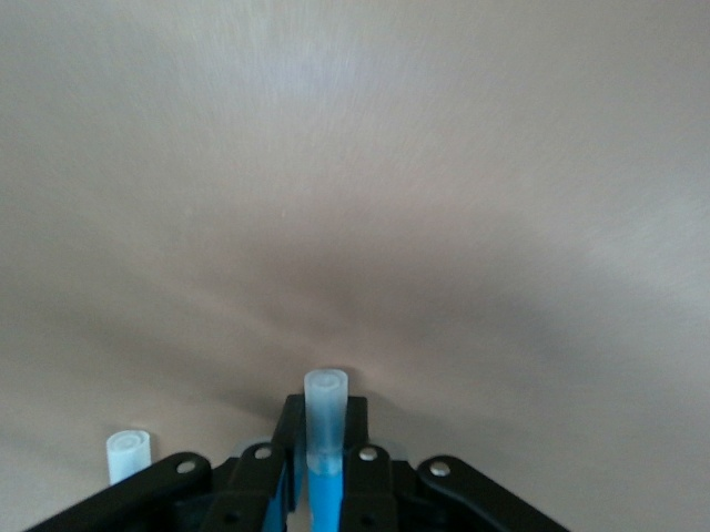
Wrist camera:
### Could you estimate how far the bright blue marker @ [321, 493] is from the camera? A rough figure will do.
About 16 cm.

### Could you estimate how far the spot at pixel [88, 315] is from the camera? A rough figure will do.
About 17 cm.

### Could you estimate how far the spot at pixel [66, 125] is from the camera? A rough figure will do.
About 15 cm.

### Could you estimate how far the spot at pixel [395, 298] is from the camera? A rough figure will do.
About 16 cm.

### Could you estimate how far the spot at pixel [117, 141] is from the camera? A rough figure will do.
About 15 cm.

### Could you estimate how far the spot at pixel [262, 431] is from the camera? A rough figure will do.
About 18 cm.

